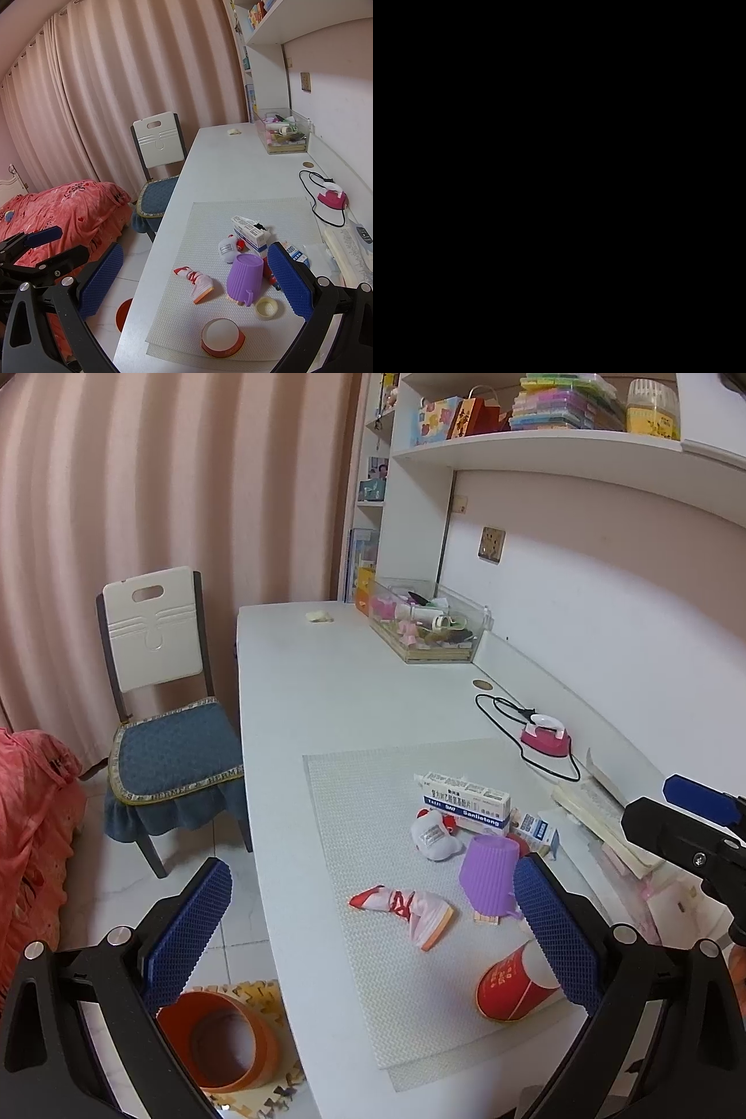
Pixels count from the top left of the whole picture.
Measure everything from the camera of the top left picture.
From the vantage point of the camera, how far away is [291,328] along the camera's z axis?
0.605 ft

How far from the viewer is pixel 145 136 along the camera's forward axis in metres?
1.25

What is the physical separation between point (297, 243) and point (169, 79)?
4.289ft

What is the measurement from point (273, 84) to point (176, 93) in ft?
2.40

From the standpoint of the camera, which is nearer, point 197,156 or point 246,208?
point 246,208

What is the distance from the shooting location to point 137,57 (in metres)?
1.08

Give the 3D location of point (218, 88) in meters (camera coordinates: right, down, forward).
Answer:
(0.228, -0.724, 1.141)

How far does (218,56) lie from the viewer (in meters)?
0.99

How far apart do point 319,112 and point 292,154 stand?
0.749 feet

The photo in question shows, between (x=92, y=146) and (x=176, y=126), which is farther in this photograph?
(x=92, y=146)

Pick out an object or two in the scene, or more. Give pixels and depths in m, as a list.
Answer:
- white desk [222,171]: 0.664 m
- cream bottle cap [266,308]: 0.236 m
- pale woven mat [280,212]: 0.420 m
- purple ribbed cup [244,280]: 0.255 m
- crumpled pink-and-red wrapper [196,282]: 0.304 m

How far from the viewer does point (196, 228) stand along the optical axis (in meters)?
0.45

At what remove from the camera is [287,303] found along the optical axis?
0.23 m

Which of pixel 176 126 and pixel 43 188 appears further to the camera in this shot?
pixel 43 188

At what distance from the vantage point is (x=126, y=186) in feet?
5.95

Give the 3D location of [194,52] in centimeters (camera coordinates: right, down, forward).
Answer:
(5.0, -96.4, 101.1)

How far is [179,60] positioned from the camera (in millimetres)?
1067

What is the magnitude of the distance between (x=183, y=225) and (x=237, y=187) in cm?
22.0
